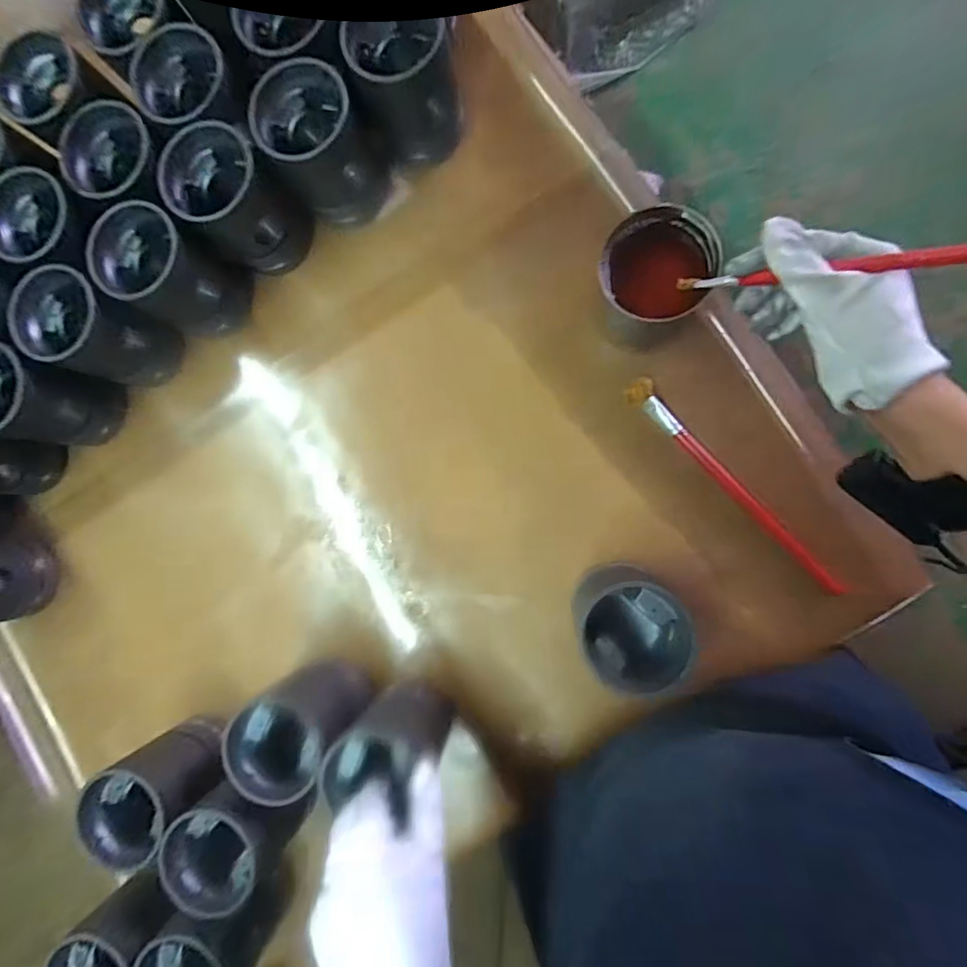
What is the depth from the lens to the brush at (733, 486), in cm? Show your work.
Edge pixels: (633, 383), (845, 593)
Real size across the view ≈ 28.2 cm
Size in the image = √((845 - 633)² + (593 - 383)²) = 298 px
Focal length ≈ 480 px
Depth = focal length × real size / size in the image = 480 × 28.2 / 298 = 45.4 cm
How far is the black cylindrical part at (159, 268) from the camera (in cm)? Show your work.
Edge pixels: (95, 222), (240, 326)
Real size across the view ≈ 18.1 cm
Size in the image = √((240 - 95)² + (326 - 222)²) = 178 px
Depth = focal length × real size / size in the image = 480 × 18.1 / 178 = 48.8 cm
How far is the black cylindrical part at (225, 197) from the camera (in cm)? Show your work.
Edge pixels: (174, 134), (289, 271)
Real size across the view ≈ 18.0 cm
Size in the image = √((289 - 174)² + (271 - 134)²) = 179 px
Depth = focal length × real size / size in the image = 480 × 18.0 / 179 = 48.3 cm
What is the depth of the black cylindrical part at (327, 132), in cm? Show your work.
Edge pixels: (278, 63), (361, 224)
Real size across the view ≈ 17.7 cm
Size in the image = √((361 - 278)² + (224 - 63)²) = 181 px
Depth = focal length × real size / size in the image = 480 × 17.7 / 181 = 46.9 cm
